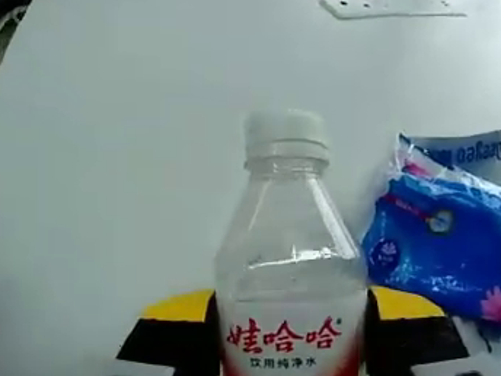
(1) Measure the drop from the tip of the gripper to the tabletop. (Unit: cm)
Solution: 4.7 cm.
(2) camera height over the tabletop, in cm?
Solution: 17.7 cm.
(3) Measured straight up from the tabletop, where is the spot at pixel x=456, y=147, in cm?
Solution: 2.3 cm.
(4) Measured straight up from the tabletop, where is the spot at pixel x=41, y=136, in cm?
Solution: 0.0 cm.
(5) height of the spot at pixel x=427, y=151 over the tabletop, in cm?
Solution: 1.9 cm.
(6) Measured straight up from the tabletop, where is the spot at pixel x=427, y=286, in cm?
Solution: 2.0 cm.
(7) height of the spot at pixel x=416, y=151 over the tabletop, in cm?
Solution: 2.0 cm.
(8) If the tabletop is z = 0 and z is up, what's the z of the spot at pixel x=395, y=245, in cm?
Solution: 2.5 cm.
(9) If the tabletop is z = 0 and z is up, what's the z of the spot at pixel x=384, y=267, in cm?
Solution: 2.2 cm.
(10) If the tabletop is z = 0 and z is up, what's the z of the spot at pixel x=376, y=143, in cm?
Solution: 0.0 cm.
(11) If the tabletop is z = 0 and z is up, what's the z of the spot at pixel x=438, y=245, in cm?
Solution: 2.5 cm.
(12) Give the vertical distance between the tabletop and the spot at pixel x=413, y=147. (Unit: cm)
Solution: 2.0 cm.
